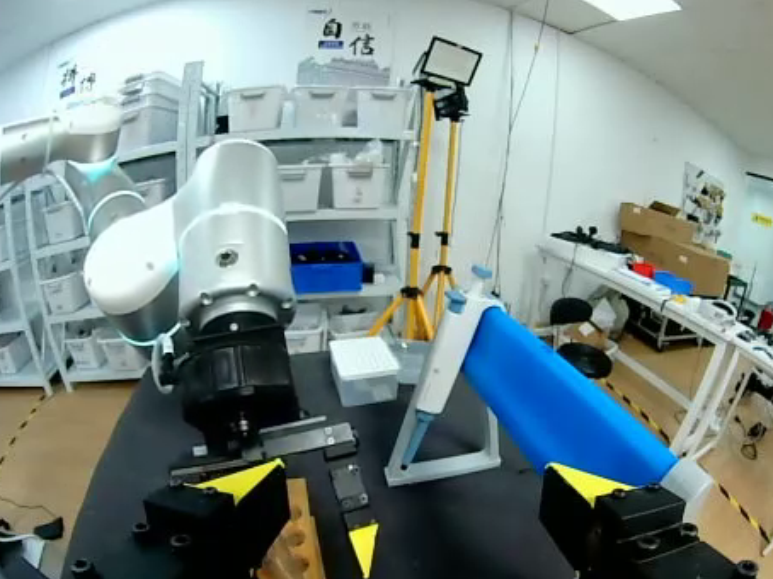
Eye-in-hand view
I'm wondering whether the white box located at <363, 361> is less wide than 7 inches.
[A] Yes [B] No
[A]

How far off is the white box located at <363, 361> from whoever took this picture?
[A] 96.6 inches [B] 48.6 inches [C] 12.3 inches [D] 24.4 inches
[D]

